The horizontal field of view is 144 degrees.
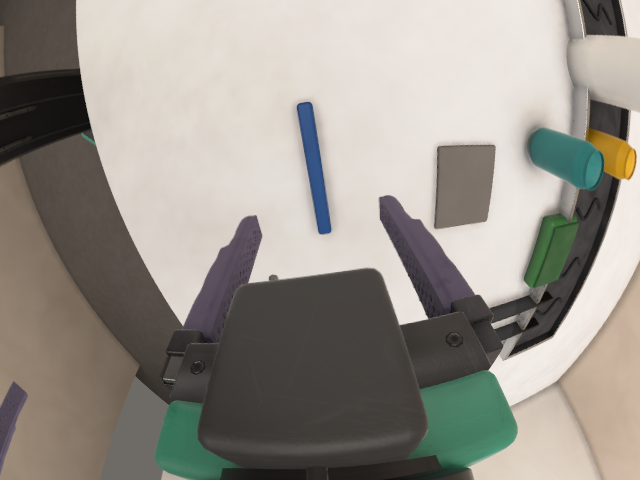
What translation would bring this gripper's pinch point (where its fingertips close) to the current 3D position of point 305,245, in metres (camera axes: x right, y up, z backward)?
(-0.016, -0.022, -0.124)

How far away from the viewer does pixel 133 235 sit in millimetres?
274

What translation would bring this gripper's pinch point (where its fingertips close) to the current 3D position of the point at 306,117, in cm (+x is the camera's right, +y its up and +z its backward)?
(-1.1, 9.6, -4.5)

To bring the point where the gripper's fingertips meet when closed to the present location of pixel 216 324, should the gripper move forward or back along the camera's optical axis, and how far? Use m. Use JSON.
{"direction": "back", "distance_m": 0.081}

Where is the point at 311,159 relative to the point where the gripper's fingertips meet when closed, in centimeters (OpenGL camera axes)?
(-0.7, 6.1, -6.6)

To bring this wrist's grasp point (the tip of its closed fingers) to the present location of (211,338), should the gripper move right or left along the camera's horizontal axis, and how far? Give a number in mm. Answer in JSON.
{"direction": "left", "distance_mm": 38}

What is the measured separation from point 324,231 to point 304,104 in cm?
13.3

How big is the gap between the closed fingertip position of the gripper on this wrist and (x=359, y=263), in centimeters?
15.5

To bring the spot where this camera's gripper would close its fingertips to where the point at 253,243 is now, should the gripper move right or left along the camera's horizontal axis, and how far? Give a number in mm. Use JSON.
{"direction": "left", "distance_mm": 39}

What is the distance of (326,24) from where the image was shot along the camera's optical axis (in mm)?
173

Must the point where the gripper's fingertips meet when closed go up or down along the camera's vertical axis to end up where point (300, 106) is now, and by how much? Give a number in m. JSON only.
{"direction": "up", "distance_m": 0.105}

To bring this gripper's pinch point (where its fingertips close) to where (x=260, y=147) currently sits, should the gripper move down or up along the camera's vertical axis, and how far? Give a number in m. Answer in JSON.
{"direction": "up", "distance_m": 0.075}

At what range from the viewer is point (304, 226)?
279 millimetres

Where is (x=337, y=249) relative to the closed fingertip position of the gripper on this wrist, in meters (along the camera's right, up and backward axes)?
(0.021, -0.027, -0.128)

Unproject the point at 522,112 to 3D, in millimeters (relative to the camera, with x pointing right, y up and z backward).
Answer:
(242, 152, -209)

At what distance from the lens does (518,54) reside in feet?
0.565

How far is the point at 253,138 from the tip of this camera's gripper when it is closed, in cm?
12.0

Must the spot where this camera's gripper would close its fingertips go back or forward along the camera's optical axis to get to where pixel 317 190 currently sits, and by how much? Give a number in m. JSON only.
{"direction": "forward", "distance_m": 0.082}
